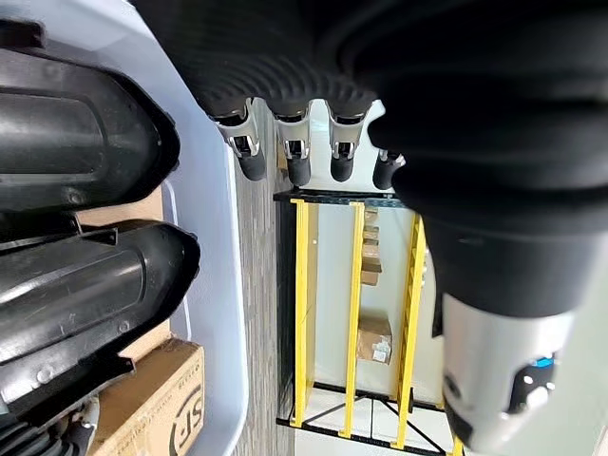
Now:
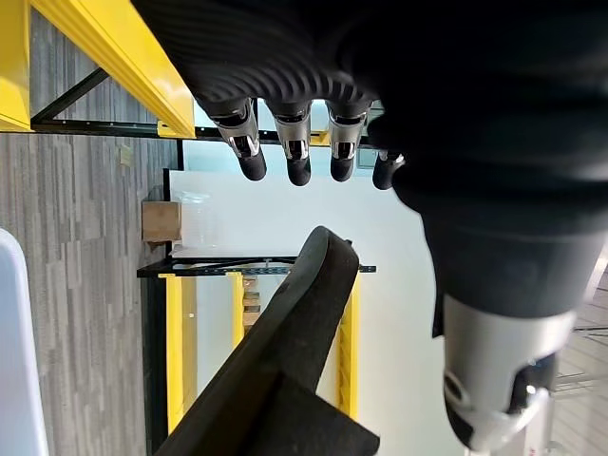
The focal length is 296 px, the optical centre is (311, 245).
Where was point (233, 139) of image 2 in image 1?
on the gripper
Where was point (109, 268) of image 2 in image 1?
[254, 187]
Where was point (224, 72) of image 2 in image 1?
on the gripper
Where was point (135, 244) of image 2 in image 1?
[272, 169]
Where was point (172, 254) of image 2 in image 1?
[299, 183]
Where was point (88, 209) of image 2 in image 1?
hidden
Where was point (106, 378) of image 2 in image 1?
[251, 280]
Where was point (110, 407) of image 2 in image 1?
[253, 303]
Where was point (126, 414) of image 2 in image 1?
[263, 313]
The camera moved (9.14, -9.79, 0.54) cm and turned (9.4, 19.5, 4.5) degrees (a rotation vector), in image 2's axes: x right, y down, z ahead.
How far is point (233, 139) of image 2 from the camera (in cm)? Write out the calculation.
Match in image 1: it moves with the camera, so can't triangulate
Depth by eye ≈ 14.8 cm
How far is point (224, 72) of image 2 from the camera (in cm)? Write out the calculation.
Match in image 1: it moves with the camera, so can't triangulate
Depth by eye ≈ 7.6 cm
